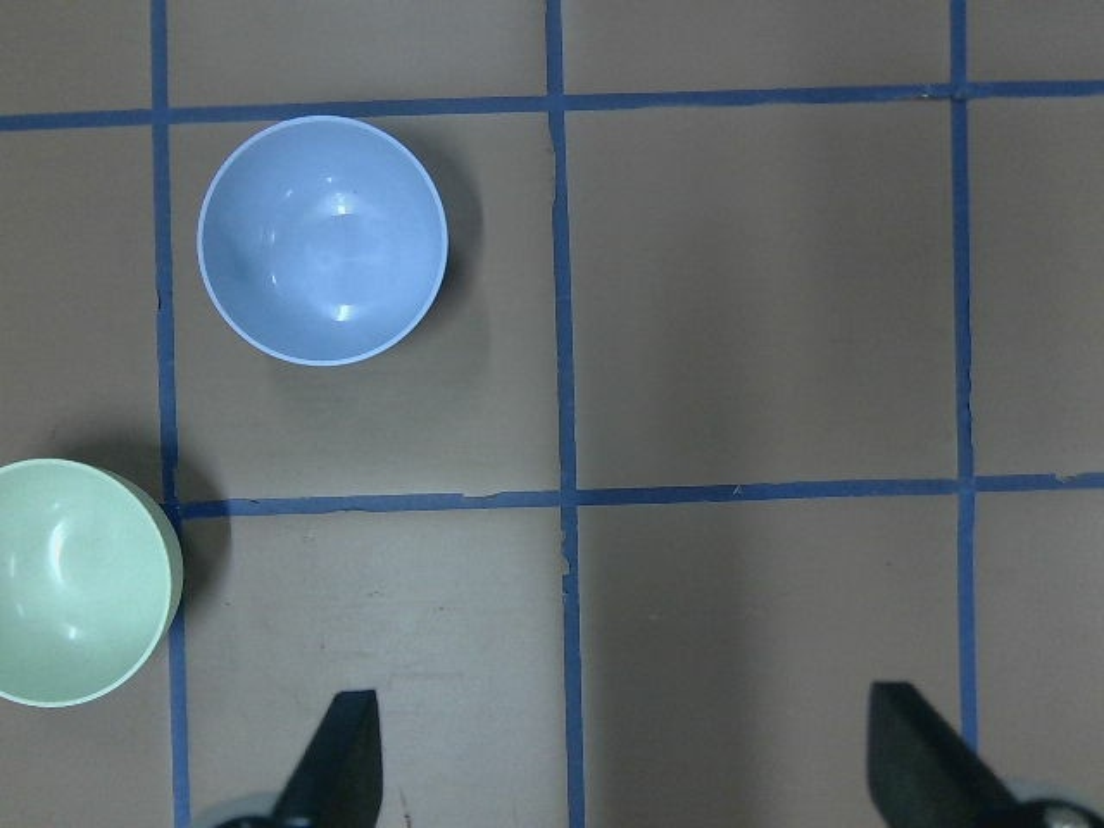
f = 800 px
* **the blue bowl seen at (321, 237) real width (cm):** 13.6
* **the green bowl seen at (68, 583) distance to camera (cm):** 48.2
